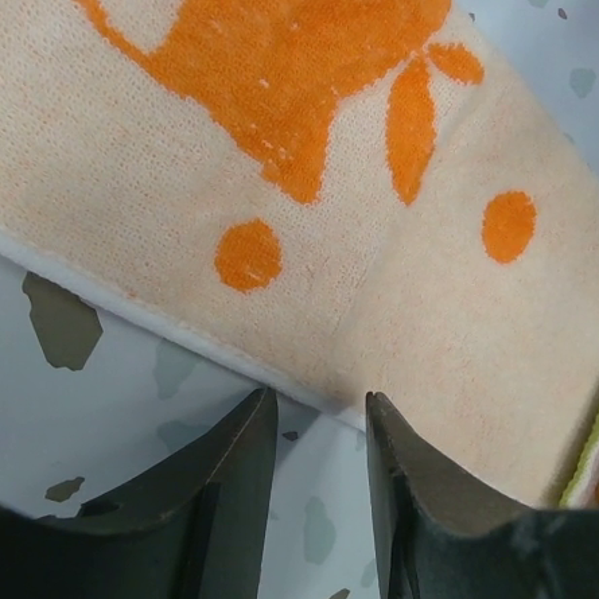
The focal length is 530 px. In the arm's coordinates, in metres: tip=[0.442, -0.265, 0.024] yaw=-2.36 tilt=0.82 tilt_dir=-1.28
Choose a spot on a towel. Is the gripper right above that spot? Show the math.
Towel: pixel (310, 182)
Where the gripper would land: (306, 392)
Error right in the image ≈ -0.001 m
Error up in the image ≈ 0.060 m
Image right, in the arm's axes = (cos(yaw), sin(yaw)) = (cos(-2.36), sin(-2.36)) = (-0.710, -0.704)
Image up, in the arm's axes = (-sin(yaw), cos(yaw)) = (0.704, -0.710)
Move = error right × image right + error up × image up = -0.001 × (-0.710, -0.704) + 0.060 × (0.704, -0.710) = (0.043, -0.042) m
Goal = tip + move = (0.442, -0.265) + (0.043, -0.042) = (0.485, -0.307) m
Length of the move = √(0.043² + (-0.042)²) = 0.060 m
Lined up (within 0.02 m)? 0.060 ≥ 0.02, so no
